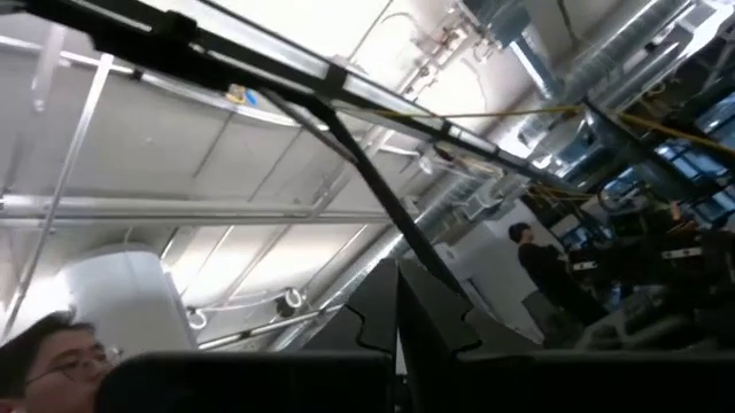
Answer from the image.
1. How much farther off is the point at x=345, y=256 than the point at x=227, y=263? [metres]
1.17 meters.
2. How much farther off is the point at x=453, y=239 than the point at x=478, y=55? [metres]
1.89 meters.
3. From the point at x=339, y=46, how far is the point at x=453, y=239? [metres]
3.06 meters.
